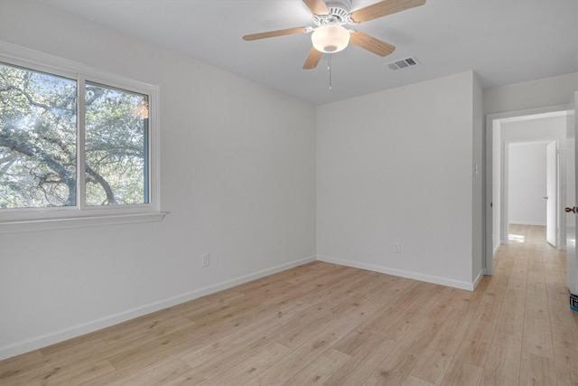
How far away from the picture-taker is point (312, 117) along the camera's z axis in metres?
4.61

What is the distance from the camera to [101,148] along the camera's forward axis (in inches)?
97.3

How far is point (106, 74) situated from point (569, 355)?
4.03 m

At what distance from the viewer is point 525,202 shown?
8625mm

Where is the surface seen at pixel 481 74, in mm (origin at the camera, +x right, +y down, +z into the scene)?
(2205, -1353, 3377)

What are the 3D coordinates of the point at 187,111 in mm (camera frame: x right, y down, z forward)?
(-1027, -822, 2986)

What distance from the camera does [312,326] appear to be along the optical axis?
2.46m

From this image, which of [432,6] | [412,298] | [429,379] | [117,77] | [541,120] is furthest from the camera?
[541,120]

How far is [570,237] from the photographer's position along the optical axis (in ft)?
10.5

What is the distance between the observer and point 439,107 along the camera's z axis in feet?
11.5

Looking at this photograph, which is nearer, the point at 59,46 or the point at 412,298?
the point at 59,46

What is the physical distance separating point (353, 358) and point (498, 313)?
164 centimetres

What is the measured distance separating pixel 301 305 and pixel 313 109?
9.78 ft

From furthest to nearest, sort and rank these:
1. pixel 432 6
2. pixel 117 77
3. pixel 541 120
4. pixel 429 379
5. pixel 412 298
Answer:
pixel 541 120
pixel 412 298
pixel 117 77
pixel 432 6
pixel 429 379

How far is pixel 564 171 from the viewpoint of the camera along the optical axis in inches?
205

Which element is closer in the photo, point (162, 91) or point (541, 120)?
point (162, 91)

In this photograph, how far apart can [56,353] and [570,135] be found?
518cm

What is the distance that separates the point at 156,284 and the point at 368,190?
287 cm

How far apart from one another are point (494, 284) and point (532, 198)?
22.4 ft

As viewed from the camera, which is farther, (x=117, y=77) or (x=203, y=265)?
(x=203, y=265)

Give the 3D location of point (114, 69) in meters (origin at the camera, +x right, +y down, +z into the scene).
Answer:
(-1.47, -1.04, 2.49)

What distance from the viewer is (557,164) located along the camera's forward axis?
534 centimetres

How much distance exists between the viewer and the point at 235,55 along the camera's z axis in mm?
2939
